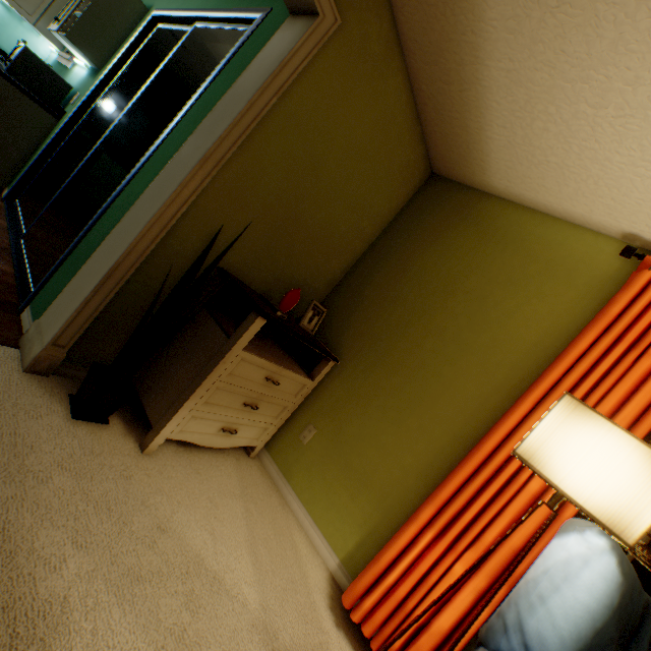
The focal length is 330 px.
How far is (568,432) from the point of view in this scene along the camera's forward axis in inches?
40.8

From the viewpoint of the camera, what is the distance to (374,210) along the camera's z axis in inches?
94.7

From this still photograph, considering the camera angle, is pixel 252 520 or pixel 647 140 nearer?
pixel 647 140

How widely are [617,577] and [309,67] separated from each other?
7.58 ft

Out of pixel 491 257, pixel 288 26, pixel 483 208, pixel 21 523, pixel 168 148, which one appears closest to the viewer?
pixel 21 523

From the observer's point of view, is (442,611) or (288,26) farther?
(288,26)

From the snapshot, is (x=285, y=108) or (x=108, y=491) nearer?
(x=108, y=491)

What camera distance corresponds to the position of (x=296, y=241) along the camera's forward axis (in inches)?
83.0

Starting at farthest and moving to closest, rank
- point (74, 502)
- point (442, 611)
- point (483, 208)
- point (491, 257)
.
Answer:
point (483, 208), point (491, 257), point (442, 611), point (74, 502)

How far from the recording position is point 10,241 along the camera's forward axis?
2396 mm

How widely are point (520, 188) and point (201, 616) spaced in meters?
2.68

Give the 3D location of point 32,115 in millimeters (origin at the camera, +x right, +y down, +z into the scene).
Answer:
(-2597, -1859, 2881)

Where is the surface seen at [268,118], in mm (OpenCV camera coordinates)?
(-278, -1000, 1573)

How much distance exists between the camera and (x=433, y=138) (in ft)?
7.32

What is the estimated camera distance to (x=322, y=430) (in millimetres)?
2221

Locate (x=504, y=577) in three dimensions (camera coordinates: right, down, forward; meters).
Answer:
(0.57, 0.81, 1.04)

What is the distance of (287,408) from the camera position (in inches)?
88.0

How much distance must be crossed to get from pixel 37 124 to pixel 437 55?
344 cm

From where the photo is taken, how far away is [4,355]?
4.94ft

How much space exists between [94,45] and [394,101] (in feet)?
9.35

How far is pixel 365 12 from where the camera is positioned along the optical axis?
1581 mm

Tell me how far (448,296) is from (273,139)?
1.41 meters

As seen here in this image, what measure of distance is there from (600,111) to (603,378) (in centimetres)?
116
